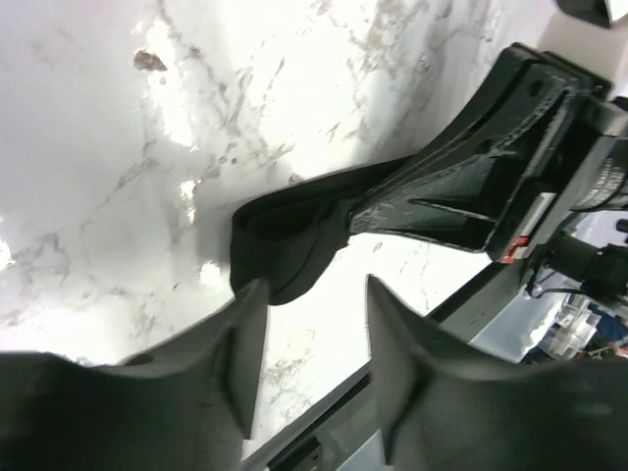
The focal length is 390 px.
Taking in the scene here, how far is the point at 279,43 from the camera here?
5.98 inches

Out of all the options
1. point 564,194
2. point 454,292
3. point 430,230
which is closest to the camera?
point 564,194

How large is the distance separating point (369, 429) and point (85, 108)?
0.440m

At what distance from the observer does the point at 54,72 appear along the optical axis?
109 millimetres

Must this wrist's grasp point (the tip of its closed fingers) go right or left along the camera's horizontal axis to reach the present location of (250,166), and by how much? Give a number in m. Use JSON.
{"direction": "left", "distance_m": 0.029}

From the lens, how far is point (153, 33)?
0.121 m

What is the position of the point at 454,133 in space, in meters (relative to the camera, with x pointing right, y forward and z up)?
(0.072, 0.204, 0.055)

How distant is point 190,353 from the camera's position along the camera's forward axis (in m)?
0.077

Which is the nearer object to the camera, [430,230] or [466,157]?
[466,157]

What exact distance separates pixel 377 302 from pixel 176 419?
71 mm

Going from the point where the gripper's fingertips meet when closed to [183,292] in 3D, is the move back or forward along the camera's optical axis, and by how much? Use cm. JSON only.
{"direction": "forward", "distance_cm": 2.8}

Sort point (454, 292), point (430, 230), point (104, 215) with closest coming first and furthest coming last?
point (104, 215), point (430, 230), point (454, 292)

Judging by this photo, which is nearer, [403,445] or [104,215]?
[403,445]

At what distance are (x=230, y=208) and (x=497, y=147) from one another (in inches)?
5.07

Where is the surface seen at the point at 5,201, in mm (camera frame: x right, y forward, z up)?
(-96, 116, 11)

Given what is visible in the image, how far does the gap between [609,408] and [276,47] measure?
0.156m

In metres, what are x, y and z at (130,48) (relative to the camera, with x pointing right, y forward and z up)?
(-0.059, 0.119, 0.059)

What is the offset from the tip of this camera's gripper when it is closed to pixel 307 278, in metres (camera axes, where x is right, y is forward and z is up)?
(-0.004, 0.032, -0.001)

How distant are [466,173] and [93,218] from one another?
17.4cm

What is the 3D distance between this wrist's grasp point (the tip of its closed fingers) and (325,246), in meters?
0.052

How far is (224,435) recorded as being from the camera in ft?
0.243

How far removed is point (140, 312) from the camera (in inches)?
6.57

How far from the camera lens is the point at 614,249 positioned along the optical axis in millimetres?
563

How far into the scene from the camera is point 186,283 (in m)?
0.176

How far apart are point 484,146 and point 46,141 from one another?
0.594ft

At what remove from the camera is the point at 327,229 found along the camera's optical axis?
0.200 metres
